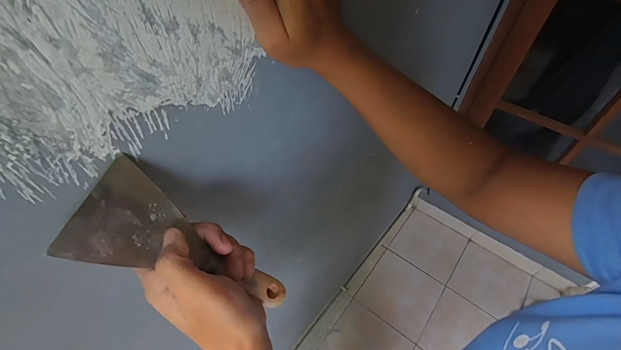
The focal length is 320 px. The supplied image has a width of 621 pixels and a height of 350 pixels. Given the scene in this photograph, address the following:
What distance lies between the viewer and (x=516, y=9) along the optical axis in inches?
37.53

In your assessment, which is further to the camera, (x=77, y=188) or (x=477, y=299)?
(x=477, y=299)

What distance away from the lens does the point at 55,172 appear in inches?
7.59

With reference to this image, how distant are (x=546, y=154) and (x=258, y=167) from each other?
1.902m

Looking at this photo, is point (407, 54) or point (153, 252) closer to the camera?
point (153, 252)

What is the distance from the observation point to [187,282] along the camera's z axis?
205mm

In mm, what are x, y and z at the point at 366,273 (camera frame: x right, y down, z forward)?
(248, 436, 1419)

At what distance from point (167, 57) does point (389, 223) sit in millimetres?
1338

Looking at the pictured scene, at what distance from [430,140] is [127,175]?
273 mm

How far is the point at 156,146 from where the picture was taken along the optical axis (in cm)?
24.1

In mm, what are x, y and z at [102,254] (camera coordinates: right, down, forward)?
(-134, 51, 206)

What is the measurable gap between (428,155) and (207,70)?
0.752ft

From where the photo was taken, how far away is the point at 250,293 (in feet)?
0.867

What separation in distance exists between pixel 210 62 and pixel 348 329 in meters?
1.285

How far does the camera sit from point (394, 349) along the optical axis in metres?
1.241

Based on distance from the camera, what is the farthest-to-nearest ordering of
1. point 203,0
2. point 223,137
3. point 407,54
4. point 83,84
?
1. point 407,54
2. point 223,137
3. point 203,0
4. point 83,84

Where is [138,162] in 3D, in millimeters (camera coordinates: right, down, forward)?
(-127, -9, 236)

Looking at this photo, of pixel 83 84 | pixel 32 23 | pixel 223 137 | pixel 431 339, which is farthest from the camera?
pixel 431 339

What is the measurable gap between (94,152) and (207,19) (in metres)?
0.116

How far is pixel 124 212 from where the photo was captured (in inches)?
8.59

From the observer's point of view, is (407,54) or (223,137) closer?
(223,137)

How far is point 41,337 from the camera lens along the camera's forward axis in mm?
247

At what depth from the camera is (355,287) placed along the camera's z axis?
138.2 cm
